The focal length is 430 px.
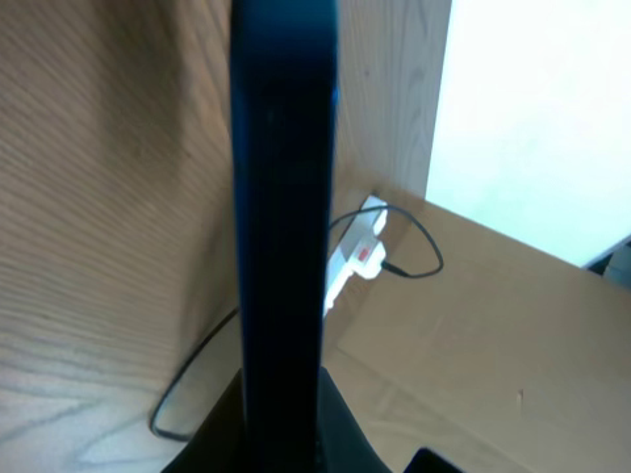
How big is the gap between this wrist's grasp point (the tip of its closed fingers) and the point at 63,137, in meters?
0.14

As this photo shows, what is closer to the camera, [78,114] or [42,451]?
[78,114]

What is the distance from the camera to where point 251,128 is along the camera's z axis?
0.05 metres

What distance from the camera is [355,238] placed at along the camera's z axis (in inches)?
23.03

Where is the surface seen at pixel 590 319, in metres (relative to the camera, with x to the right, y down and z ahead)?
(0.566, 0.172, 0.910)

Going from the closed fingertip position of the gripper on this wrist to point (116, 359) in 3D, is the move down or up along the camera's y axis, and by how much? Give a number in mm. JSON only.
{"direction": "down", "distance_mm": 47}

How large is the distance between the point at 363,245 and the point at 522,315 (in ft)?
1.81

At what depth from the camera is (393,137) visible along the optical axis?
0.58 meters

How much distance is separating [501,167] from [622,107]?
0.25 meters

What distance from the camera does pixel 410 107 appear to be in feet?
1.90

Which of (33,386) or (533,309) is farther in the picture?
(533,309)

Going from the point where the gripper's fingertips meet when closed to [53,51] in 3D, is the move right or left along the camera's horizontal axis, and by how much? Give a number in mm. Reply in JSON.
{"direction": "left", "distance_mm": 88}

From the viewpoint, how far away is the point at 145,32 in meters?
0.18

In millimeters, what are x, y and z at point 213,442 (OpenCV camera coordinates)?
(-15, 30, 60)

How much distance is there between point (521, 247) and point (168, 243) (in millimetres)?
913

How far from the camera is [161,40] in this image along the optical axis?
0.19 metres

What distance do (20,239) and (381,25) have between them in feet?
1.09

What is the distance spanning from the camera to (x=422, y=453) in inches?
10.98

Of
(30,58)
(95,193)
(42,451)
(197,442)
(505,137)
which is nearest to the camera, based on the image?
(197,442)

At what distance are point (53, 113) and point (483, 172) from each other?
781 mm

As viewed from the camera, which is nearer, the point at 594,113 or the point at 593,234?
the point at 594,113

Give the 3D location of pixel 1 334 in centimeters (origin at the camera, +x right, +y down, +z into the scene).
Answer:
(-14.5, 4.5, 18.6)

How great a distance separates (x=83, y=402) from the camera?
265 mm

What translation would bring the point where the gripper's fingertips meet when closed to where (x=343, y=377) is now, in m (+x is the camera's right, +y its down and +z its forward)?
(0.070, 0.287, 0.881)

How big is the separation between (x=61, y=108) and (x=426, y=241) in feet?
3.11

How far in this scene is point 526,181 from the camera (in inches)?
30.42

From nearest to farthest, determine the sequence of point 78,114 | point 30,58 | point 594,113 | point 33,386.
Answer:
point 30,58
point 78,114
point 33,386
point 594,113
